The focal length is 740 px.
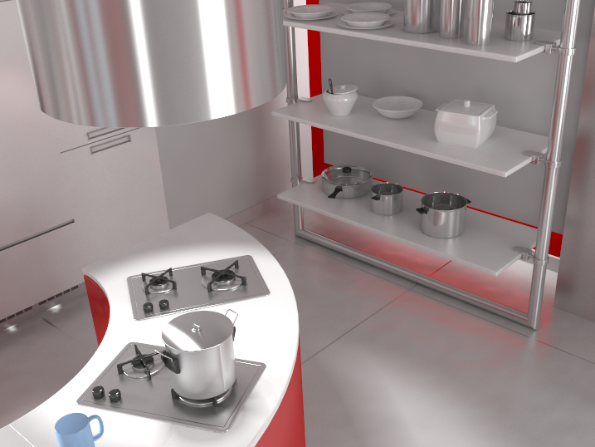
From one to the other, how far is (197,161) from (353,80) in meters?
1.07

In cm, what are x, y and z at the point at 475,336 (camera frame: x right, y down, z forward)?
(91, 57, 370)

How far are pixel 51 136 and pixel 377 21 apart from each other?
1.75m

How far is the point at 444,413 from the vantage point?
3.20m

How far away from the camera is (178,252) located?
2.80m

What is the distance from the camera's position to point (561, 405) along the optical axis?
320 cm

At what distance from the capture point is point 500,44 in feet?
10.5

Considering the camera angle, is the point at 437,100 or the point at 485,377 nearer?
the point at 485,377

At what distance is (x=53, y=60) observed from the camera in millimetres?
1694

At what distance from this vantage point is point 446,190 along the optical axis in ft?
13.9

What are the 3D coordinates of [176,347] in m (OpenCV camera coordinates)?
(-0.31, 0.32, 1.89)

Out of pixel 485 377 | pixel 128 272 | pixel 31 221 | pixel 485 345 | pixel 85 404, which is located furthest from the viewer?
pixel 31 221

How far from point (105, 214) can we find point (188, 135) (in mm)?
700

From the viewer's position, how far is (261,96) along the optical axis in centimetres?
181

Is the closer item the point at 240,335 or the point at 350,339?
the point at 240,335

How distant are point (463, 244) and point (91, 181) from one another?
2022 millimetres

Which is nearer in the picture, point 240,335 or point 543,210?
point 240,335

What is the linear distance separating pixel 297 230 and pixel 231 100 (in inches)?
119

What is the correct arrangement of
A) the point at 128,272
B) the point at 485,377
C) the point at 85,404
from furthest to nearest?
the point at 485,377
the point at 128,272
the point at 85,404

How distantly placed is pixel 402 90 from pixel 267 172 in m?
1.24

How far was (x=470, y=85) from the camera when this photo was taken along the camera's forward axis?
3880 mm

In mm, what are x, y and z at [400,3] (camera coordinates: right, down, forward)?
(559, -1188, 4010)

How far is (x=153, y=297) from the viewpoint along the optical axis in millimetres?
2498
